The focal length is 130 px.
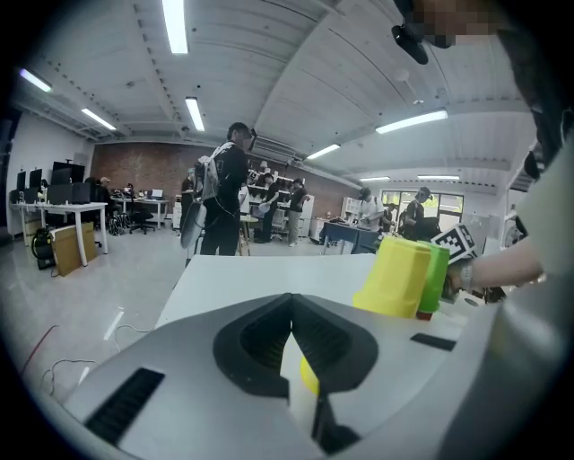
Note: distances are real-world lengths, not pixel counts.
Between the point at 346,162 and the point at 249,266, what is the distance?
4890mm

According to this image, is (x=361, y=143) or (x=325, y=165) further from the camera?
(x=325, y=165)

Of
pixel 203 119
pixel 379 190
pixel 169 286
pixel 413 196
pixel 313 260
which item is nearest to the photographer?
pixel 313 260

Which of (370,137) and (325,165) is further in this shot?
(325,165)

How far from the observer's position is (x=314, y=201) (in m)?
4.758

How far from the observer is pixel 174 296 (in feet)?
0.585

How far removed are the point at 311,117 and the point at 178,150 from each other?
3.888 m

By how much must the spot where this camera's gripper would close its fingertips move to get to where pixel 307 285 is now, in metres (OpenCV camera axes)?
(0.035, 0.080, 0.197)

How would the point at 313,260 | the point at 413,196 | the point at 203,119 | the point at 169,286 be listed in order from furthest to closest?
the point at 413,196, the point at 203,119, the point at 169,286, the point at 313,260

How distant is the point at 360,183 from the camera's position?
4884 mm

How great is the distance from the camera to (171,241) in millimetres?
2244

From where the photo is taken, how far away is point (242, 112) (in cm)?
227.7

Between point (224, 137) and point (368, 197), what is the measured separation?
13.621 ft

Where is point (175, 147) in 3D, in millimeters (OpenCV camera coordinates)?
(-3432, -2454, 3007)

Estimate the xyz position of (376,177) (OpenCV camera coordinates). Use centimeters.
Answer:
(309.1, -184.0, 417.9)

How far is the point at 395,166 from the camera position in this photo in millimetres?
3372

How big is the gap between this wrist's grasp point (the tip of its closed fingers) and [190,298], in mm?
206

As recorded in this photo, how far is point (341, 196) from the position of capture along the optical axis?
16.543 ft

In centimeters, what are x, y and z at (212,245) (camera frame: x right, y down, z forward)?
(-74.8, 16.1, 121.0)

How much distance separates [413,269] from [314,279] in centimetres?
27.7

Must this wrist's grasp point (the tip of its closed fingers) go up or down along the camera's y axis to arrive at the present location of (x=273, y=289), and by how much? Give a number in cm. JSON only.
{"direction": "down", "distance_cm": 7.5}

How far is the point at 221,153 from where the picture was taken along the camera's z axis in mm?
1026

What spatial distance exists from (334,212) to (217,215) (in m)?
4.581

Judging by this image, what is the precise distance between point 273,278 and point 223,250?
1092mm

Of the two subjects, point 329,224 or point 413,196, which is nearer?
point 329,224

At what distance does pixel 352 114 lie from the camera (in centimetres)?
192.9

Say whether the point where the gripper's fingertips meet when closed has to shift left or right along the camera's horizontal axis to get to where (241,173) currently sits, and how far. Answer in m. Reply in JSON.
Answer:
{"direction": "left", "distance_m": 0.427}
